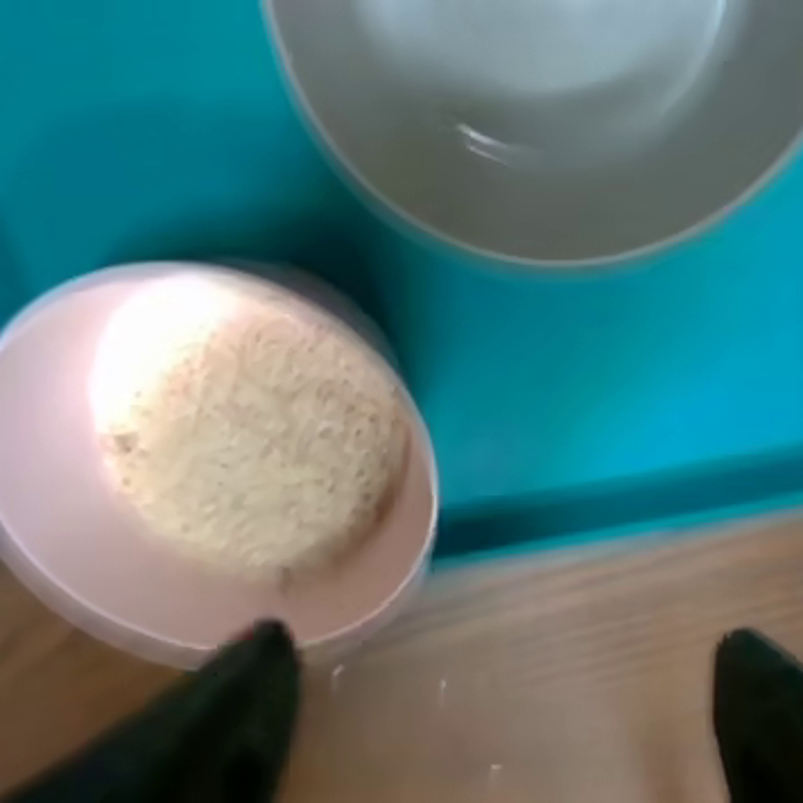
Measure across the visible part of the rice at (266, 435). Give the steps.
Physical size ≈ 9.3 cm
Endpoints: (94, 378), (396, 479)
Apparent size = √((396 − 94)² + (479 − 378)²) = 318 px
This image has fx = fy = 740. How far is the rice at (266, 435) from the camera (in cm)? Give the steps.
Depth = focal length × physical size / apparent size = 740 × 9.3 / 318 = 21.6 cm
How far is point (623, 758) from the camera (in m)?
0.32
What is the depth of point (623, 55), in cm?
18.6
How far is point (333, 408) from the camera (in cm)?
21.8
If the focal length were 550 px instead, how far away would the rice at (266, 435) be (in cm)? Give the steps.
Depth = focal length × physical size / apparent size = 550 × 9.3 / 318 = 16.1 cm
